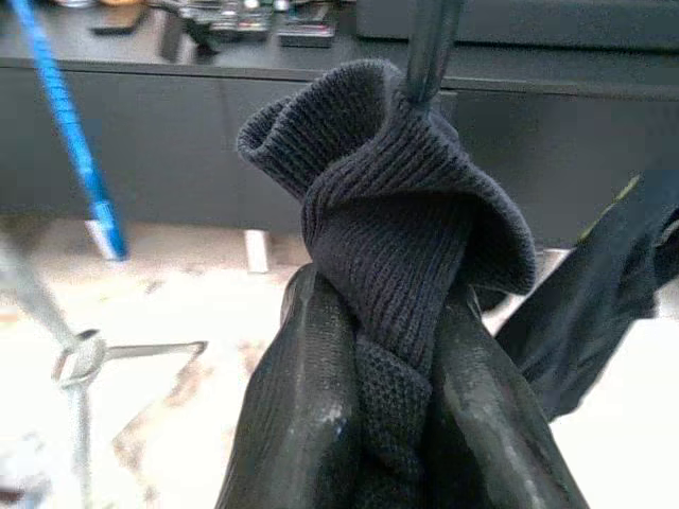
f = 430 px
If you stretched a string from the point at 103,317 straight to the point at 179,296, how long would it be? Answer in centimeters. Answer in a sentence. The Euclidean distance from the point at 103,317 to the point at 179,296 measures 15.9cm.
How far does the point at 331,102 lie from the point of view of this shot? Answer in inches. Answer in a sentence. In this image, the depth of the point at 331,102 is roughly 2.9in.
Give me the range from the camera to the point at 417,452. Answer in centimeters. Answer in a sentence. The depth of the point at 417,452 is 6.0cm.
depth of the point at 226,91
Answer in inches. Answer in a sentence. In camera coordinates, the point at 226,91 has a depth of 24.2in.
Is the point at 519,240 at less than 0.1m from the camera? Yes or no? yes
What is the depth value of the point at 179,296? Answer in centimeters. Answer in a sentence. The point at 179,296 appears at a camera distance of 95.3cm.
